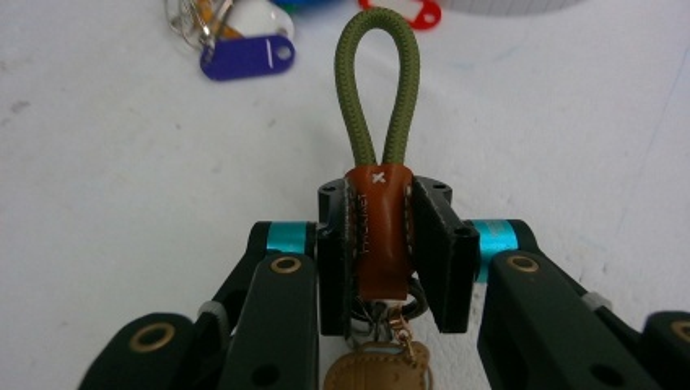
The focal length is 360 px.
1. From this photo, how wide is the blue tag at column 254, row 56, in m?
Just about 0.02 m.
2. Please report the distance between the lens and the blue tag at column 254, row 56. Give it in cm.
The depth is 18 cm.
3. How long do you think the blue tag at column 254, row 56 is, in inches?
Probably 2 in.
